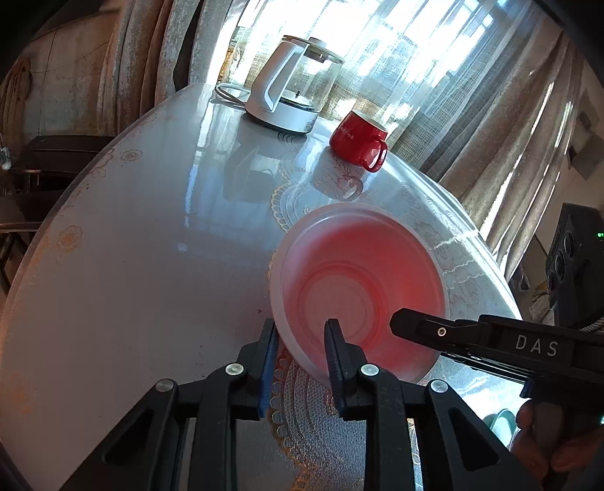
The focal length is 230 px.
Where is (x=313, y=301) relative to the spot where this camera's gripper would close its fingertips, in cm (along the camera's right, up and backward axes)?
(1.0, 0.7, -3.5)

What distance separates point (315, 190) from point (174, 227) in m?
0.175

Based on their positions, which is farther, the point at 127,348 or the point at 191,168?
the point at 191,168

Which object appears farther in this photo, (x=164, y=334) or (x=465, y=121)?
(x=465, y=121)

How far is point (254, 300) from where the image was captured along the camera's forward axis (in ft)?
0.514

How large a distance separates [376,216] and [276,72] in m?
0.250

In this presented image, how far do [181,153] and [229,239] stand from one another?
136mm

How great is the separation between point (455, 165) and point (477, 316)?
2.662 ft

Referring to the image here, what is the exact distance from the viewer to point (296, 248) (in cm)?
13.8

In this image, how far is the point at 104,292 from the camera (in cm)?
10.8

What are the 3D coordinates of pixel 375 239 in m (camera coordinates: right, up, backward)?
(0.056, 0.017, -0.167)

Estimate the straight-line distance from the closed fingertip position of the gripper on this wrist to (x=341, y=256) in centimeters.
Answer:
6.5

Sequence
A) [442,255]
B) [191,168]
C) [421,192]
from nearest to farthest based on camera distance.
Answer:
[191,168] → [442,255] → [421,192]

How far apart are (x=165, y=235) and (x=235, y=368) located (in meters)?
0.124

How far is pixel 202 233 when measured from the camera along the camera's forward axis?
169 millimetres

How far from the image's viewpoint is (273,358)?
9.4cm

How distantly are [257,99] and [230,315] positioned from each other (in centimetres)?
29.5

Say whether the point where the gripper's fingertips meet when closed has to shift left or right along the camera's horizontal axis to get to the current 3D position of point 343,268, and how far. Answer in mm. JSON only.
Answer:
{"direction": "right", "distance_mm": 34}

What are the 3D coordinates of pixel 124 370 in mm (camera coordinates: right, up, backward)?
(-98, -60, -92)

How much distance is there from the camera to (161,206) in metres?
0.165

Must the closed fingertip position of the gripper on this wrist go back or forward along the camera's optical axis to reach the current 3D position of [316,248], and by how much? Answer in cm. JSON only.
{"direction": "forward", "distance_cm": 2.4}

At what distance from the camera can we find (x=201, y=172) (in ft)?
0.684

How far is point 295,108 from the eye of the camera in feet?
1.018

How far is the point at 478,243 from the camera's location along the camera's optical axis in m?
0.551

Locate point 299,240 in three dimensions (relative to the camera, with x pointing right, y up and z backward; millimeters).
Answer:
(0, 13, -137)

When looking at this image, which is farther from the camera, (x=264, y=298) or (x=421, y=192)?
(x=421, y=192)

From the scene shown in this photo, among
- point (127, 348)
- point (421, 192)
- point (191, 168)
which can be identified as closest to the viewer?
point (127, 348)
